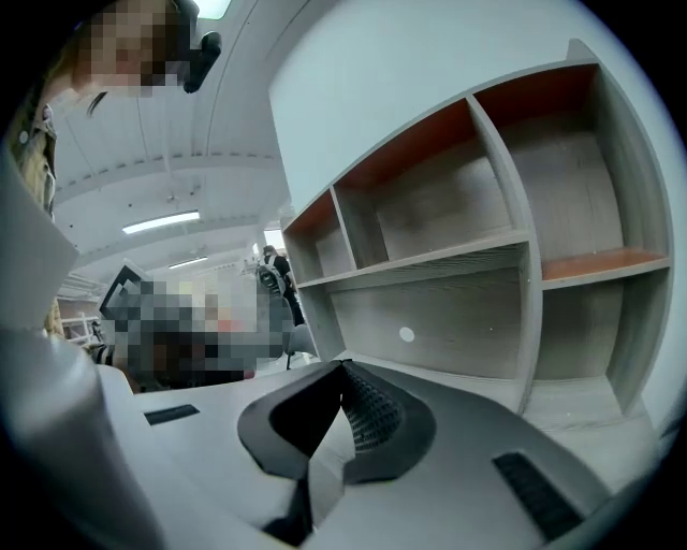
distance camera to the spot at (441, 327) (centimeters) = 37
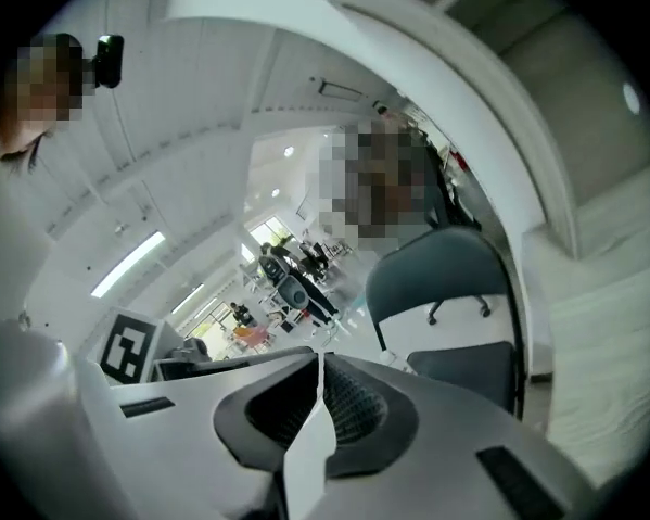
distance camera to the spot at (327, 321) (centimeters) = 236
